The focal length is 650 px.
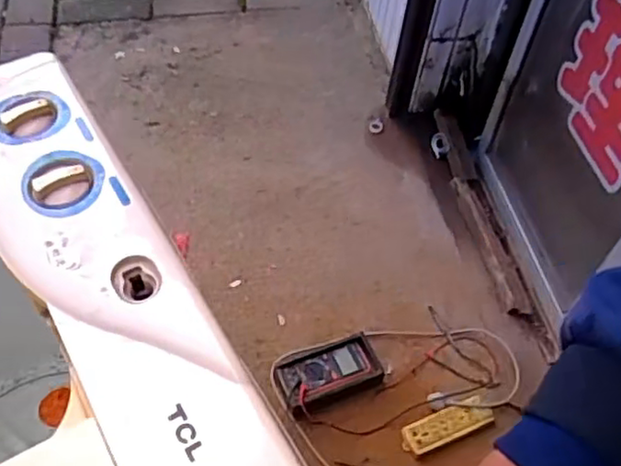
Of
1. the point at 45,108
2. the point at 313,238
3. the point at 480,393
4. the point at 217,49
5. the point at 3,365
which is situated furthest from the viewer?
the point at 217,49

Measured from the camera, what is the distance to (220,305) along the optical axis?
1.457 metres

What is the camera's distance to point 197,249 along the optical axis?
1.567 m

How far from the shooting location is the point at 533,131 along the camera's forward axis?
1.741m

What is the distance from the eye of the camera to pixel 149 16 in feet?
7.685

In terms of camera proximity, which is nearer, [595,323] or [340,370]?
[595,323]

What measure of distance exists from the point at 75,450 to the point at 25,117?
0.302m

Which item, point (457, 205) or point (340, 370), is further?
point (457, 205)

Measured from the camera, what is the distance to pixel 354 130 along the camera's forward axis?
6.350ft

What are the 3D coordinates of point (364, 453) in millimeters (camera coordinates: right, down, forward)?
(104, 428, 1257)

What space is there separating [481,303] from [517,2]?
0.764 metres

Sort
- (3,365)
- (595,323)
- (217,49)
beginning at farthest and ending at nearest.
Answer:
(217,49) > (3,365) > (595,323)

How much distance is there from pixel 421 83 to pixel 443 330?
727 millimetres

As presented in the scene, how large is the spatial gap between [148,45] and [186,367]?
1.942 meters

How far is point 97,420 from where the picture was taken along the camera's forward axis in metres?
0.426

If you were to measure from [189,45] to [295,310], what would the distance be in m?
1.105

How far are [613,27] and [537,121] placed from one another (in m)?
0.434

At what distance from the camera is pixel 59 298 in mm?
469

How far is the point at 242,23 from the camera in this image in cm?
223.6

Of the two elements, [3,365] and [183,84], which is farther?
[183,84]

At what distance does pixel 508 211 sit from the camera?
1.757 metres

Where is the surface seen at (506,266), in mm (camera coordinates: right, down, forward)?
(495, 85, 1638)

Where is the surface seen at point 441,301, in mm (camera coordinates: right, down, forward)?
(306, 160, 1518)
